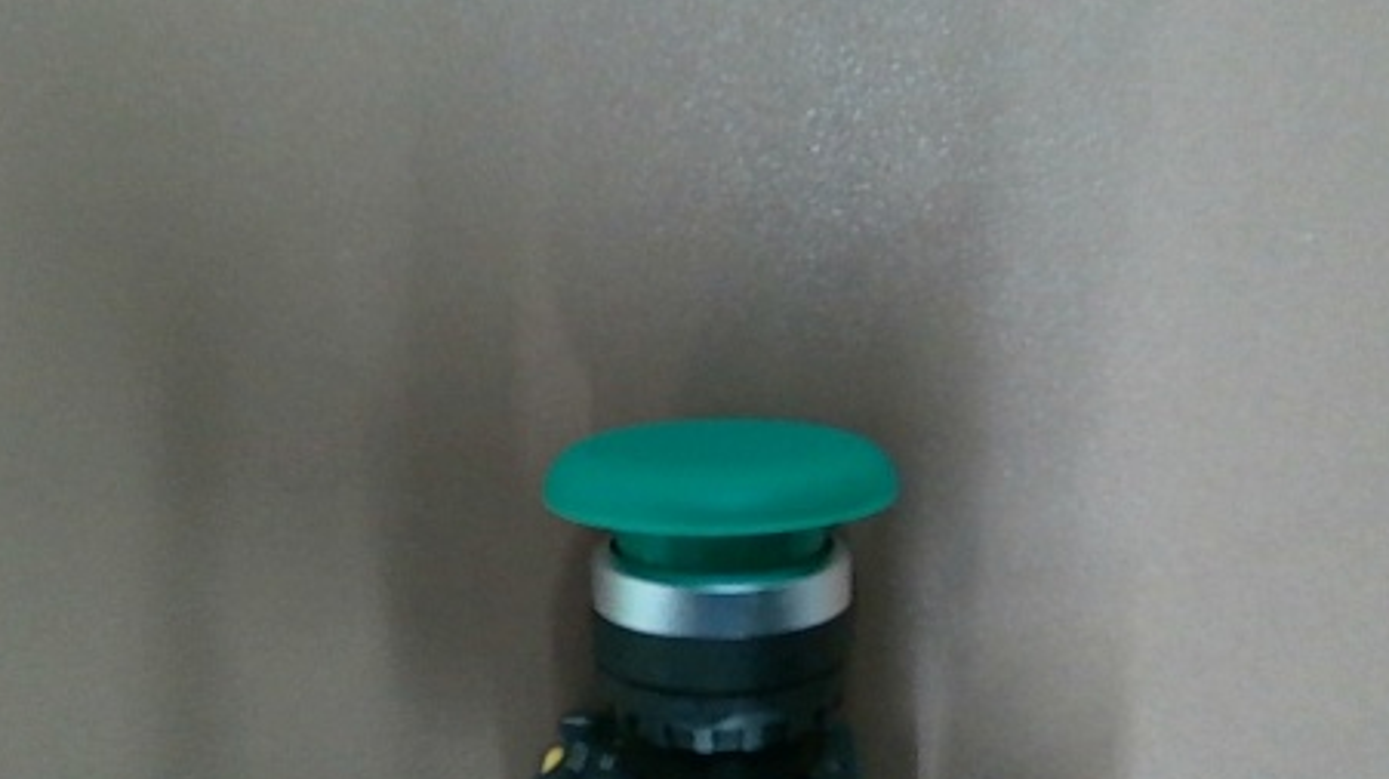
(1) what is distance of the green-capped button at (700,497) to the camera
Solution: Its depth is about 12.2 cm.
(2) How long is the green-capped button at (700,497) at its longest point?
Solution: 3.7 cm, roughly.
